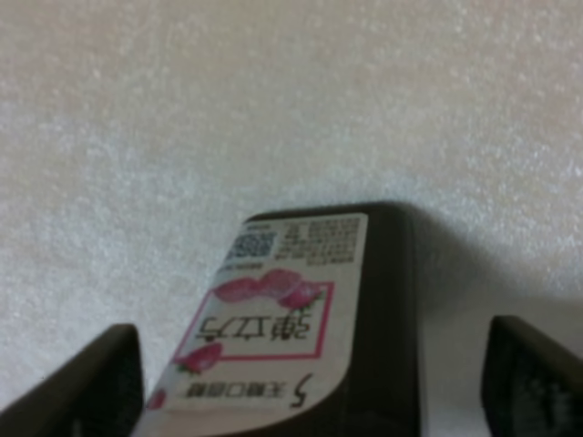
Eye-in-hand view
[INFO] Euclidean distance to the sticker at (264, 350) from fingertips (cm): 3.5
